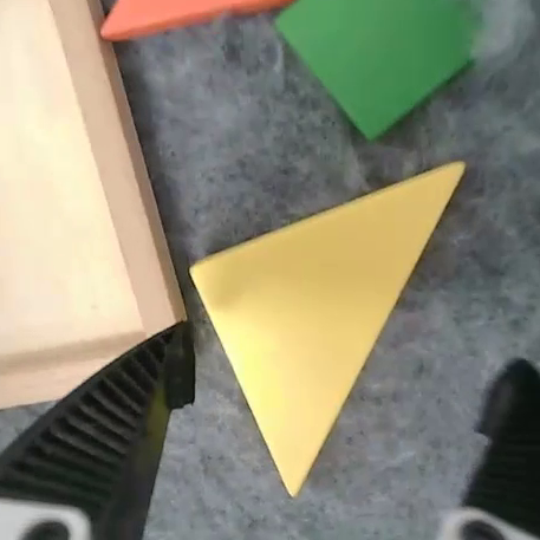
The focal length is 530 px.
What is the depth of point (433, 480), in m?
0.144
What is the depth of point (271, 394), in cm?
13.9
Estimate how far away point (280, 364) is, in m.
0.137
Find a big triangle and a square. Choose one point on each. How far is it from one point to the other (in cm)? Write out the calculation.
Big triangle: pixel (318, 314), depth ≈ 13.2 cm
Square: pixel (376, 44), depth ≈ 11.7 cm
Gap across the image ≈ 6.2 cm
Depth gap = 13.2 - 11.7 = 1.5 cm
Straight-line distance = √(gap across the image² + depth gap²) = √(6.2² + 1.5²) = 6.4 cm
